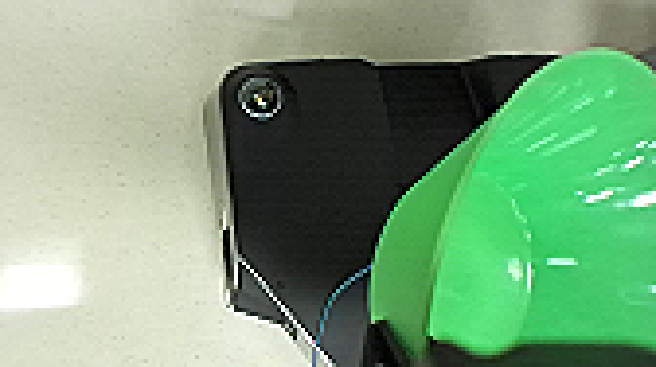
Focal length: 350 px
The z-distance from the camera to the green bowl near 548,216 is 19.2cm.
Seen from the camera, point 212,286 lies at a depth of 70.7cm.
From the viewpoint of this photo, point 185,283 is 69.9cm away.
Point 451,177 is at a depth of 16.3cm.
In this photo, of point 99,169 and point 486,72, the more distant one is point 99,169.
